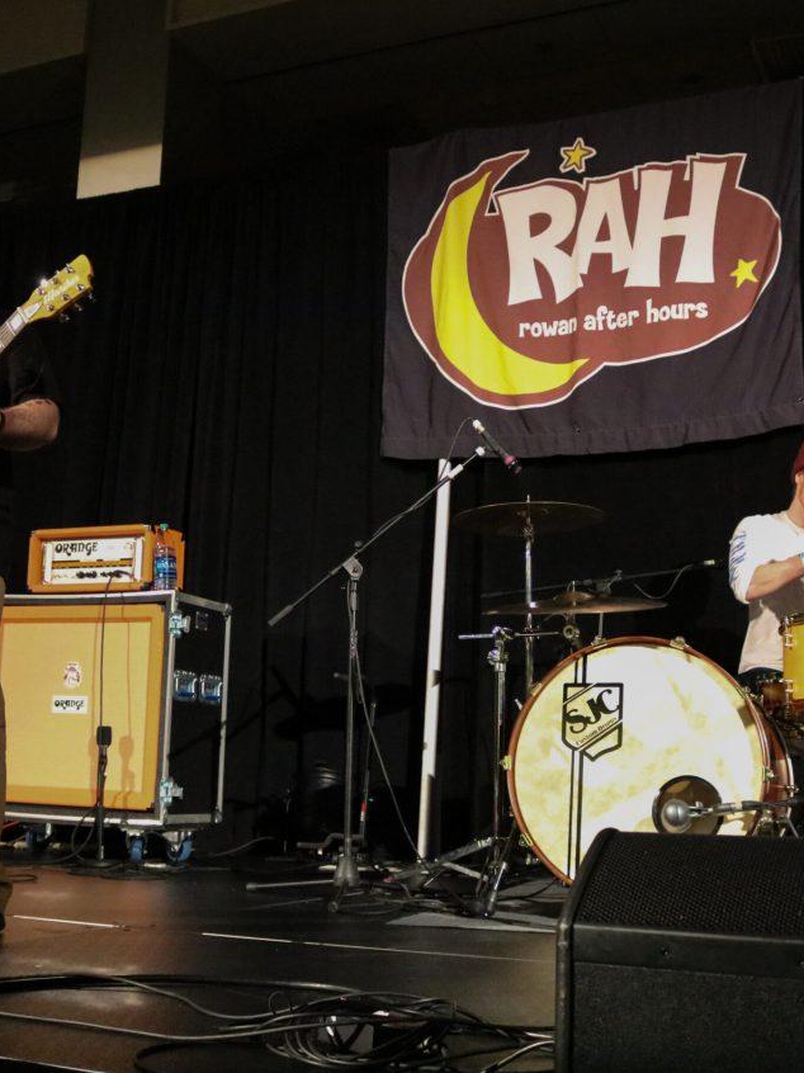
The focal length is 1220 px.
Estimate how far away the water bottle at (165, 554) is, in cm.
538.7
